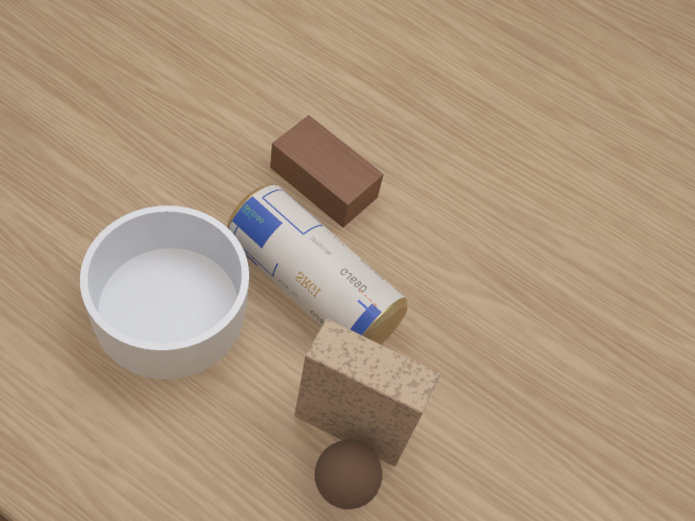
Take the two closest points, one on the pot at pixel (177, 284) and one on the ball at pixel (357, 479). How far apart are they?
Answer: about 9.7 cm
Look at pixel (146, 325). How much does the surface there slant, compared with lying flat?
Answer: about 0 deg
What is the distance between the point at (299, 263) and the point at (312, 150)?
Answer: about 11.2 cm
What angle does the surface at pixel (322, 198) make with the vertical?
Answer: about 0 deg
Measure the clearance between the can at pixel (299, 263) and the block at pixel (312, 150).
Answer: about 2.6 cm
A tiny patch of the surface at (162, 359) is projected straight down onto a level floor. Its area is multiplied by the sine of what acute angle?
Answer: about 1 deg
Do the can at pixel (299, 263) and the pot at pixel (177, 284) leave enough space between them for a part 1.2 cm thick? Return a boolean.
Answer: false
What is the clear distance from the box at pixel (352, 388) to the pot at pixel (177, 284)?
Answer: about 5.9 cm
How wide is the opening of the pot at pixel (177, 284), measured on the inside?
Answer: about 9.9 cm
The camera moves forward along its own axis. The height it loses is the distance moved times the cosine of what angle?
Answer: about 31 deg
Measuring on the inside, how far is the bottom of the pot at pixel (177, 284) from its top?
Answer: about 4.6 cm
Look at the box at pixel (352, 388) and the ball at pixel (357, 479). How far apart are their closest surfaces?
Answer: about 0.4 cm
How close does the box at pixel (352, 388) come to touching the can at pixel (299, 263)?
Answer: about 2.2 cm
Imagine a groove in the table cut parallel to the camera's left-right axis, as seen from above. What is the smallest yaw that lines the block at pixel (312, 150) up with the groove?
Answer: about 42 deg
